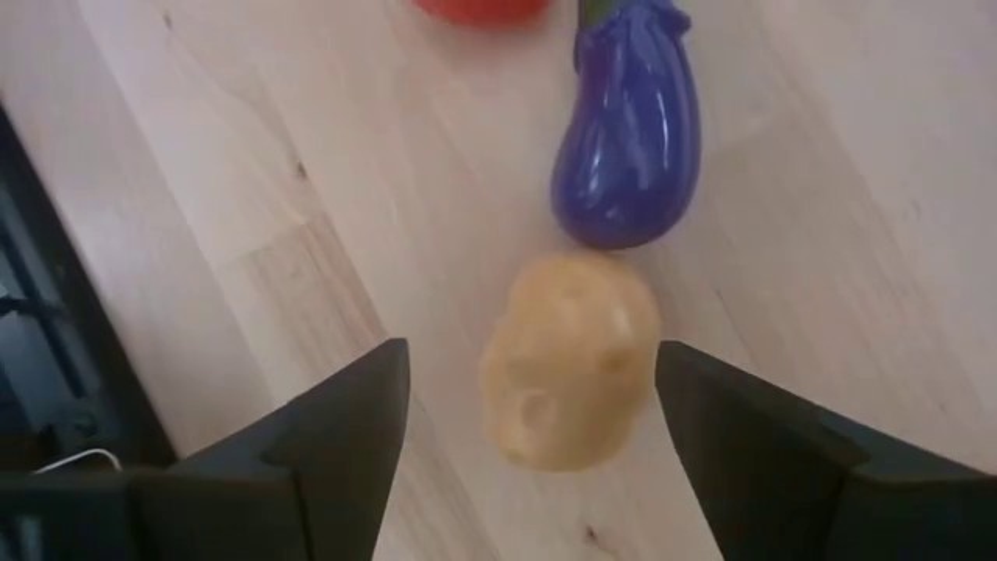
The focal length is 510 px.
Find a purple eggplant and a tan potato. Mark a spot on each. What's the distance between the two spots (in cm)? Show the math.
Purple eggplant: at (633, 141), depth ≈ 11.2 cm
Tan potato: at (569, 379), depth ≈ 11.5 cm
Gap in the image plane ≈ 5.5 cm
Depth gap = 11.5 − 11.2 = 0.3 cm
Total distance = √(gap in the image plane² + depth gap²) = √(5.5² + 0.3²) = 5.5 cm
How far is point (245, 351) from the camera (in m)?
0.170
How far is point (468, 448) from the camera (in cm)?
15.8
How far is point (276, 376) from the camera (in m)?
0.168
